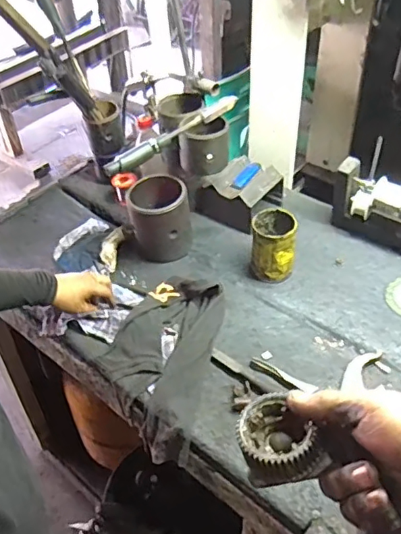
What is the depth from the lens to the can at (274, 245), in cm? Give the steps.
Opposite edges: (274, 207), (273, 283)
Actual span across the line of sight: about 13.6 cm
Span in the image = sqrt((274 - 273)^2 + (283 - 207)^2) = 76 px
Focal length: about 520 px
Distance = focal length * actual span / span in the image = 520 * 13.6 / 76 = 93.1 cm
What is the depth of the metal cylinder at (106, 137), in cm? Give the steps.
Opposite edges: (97, 99), (111, 159)
Actual span across the line of sight: about 13.6 cm
Span in the image = sqrt((111 - 97)^2 + (159 - 99)^2) = 62 px
Distance = focal length * actual span / span in the image = 520 * 13.6 / 62 = 114.1 cm
